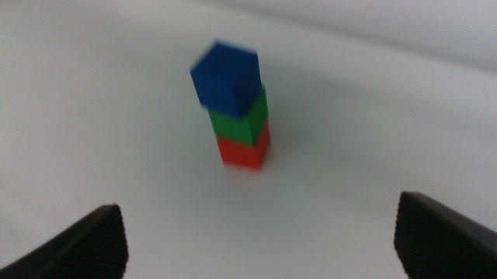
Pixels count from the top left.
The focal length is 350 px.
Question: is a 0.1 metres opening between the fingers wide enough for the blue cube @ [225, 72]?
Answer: Yep

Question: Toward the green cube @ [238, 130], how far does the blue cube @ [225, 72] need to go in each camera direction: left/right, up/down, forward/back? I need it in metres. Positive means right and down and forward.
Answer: [0.012, 0.055, 0.051]

